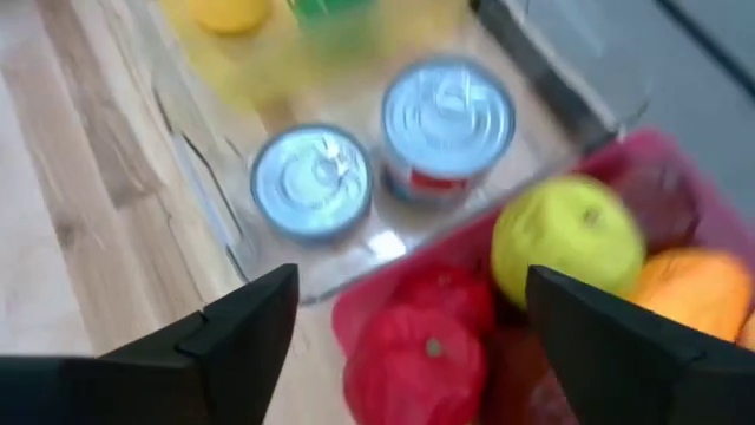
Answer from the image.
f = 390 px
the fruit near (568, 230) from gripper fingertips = 11.5 cm
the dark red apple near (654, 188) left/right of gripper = right
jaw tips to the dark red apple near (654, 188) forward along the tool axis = 13.3 cm
